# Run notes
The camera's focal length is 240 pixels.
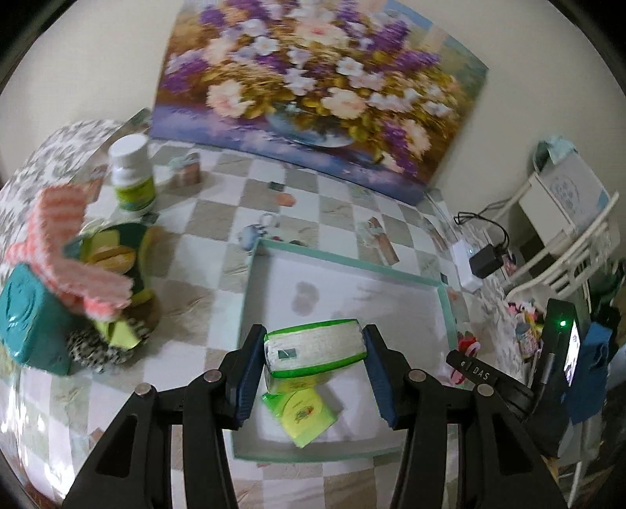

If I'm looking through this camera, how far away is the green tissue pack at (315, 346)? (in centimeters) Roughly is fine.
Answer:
10 cm
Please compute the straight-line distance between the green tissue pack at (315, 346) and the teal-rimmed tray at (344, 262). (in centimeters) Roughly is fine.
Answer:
21 cm
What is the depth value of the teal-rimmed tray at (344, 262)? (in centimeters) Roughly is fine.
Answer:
31 cm
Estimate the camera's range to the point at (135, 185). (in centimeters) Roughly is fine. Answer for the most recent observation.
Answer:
21 cm
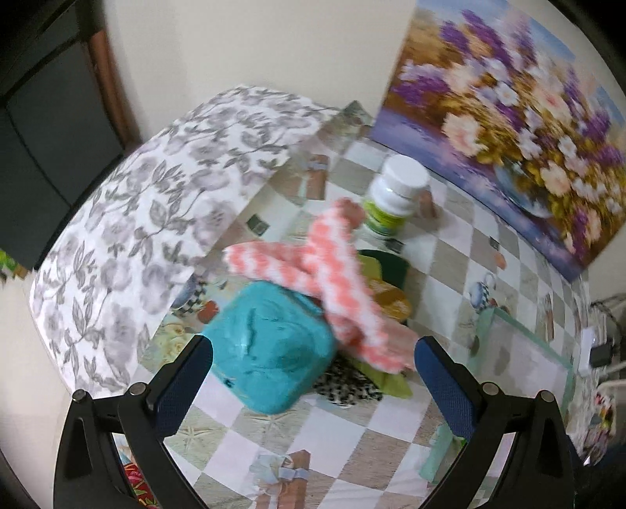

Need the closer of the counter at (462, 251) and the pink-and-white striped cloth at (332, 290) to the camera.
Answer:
The pink-and-white striped cloth
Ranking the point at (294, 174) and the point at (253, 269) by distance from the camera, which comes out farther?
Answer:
The point at (294, 174)
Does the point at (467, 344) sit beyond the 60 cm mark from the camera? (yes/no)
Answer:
No
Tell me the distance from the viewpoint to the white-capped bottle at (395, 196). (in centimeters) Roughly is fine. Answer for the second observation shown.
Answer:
23 cm
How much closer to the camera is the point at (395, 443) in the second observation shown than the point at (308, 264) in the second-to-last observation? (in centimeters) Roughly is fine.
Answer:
11 cm
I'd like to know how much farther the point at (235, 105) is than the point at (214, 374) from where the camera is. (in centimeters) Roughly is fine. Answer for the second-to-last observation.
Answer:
26 cm
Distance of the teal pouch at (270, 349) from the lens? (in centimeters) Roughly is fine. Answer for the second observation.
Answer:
15 cm
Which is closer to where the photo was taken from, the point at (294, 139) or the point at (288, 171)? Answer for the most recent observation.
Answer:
The point at (288, 171)
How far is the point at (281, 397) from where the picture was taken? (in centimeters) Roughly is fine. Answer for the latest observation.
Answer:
14 cm
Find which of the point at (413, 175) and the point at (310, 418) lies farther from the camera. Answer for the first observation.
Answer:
The point at (413, 175)
